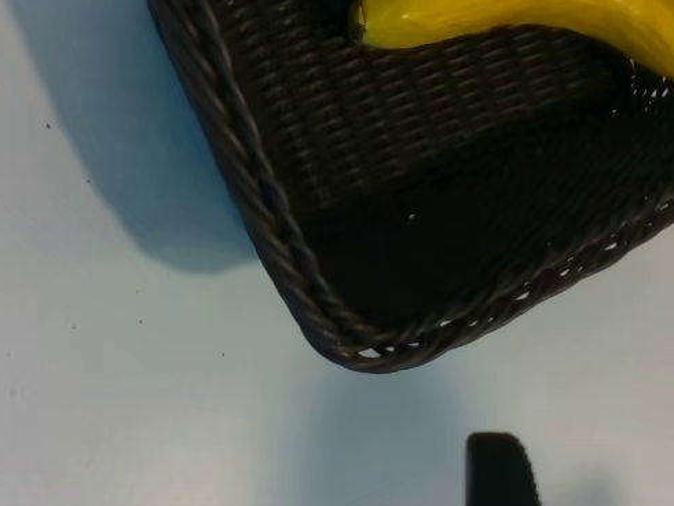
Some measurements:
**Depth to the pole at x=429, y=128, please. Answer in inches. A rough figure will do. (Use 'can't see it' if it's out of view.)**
can't see it

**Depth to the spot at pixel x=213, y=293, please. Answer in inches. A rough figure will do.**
9 in.

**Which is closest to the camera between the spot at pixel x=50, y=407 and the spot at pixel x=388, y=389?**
The spot at pixel x=50, y=407.

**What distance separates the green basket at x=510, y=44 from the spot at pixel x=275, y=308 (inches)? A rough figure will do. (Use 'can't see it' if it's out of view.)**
can't see it

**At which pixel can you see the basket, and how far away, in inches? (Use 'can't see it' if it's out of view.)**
x=251, y=165, 7 in

